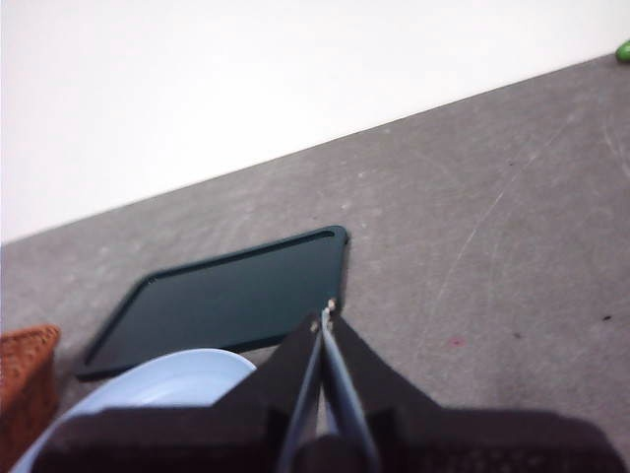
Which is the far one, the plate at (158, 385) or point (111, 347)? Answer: point (111, 347)
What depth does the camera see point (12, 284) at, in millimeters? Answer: approximately 726 millimeters
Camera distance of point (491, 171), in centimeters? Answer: approximately 47.7 centimeters
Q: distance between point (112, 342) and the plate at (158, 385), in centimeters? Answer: approximately 11.9 centimeters
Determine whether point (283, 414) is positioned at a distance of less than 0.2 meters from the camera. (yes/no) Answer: yes
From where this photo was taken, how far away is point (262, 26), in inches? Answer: approximately 27.4 inches
